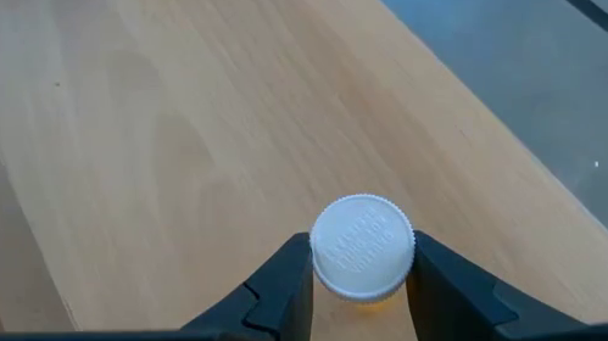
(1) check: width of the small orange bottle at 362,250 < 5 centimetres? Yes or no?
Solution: yes
